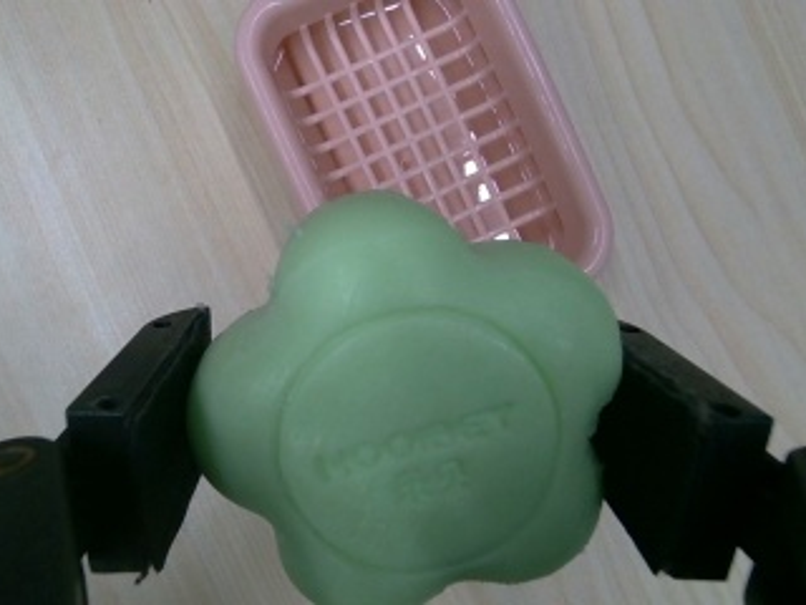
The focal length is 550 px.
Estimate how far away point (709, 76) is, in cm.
19.8
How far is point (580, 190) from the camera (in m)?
0.167
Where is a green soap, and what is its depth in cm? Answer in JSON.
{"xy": [401, 394], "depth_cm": 6.7}
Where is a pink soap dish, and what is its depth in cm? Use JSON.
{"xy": [401, 86], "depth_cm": 18.0}
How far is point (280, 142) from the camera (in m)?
0.160
